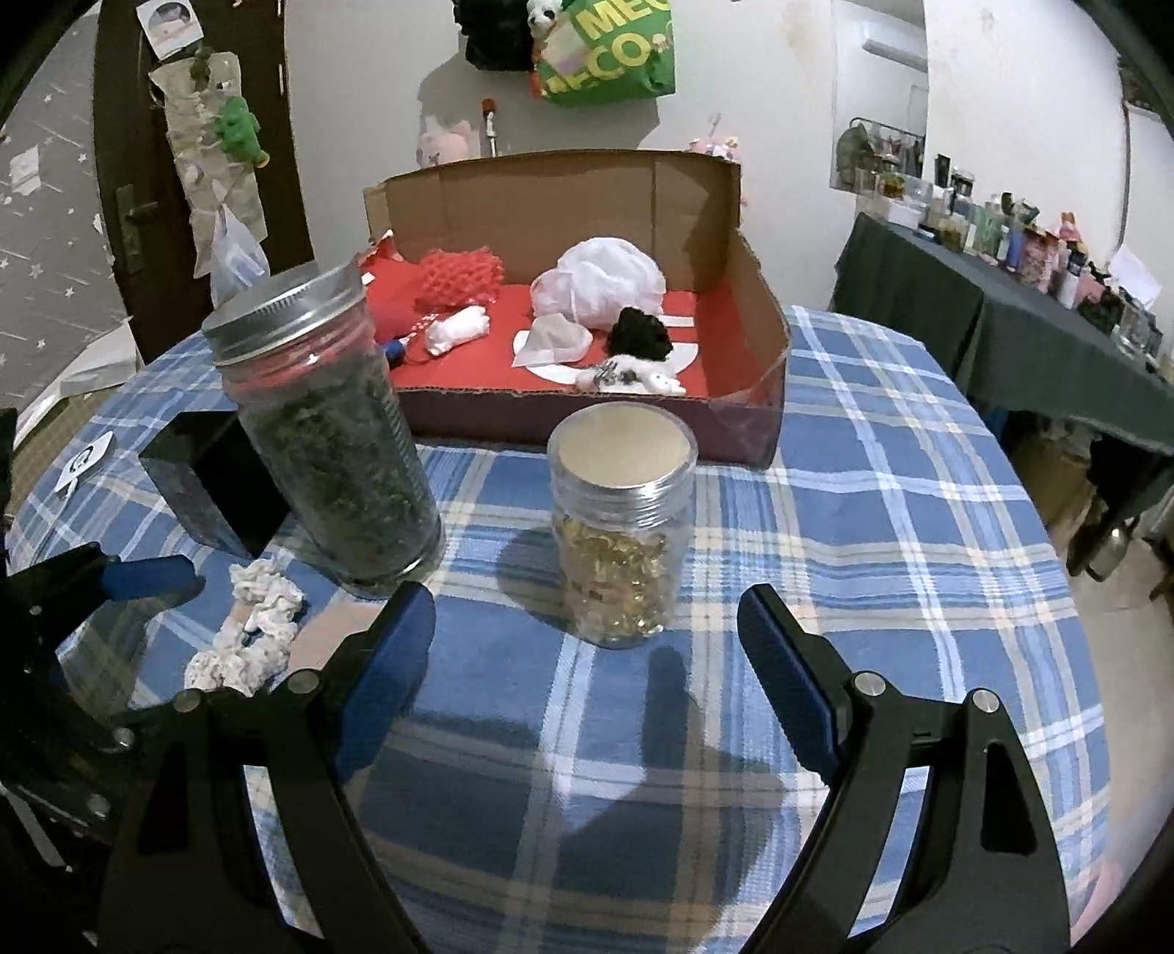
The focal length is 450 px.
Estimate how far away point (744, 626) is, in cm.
10.8
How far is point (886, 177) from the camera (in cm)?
82.4
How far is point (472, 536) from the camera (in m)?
0.20
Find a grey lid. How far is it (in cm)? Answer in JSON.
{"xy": [299, 299], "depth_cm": 9.7}
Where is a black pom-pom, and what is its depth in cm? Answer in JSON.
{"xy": [642, 336], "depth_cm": 28.7}
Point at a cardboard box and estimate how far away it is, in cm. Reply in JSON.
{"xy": [527, 207], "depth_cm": 38.4}
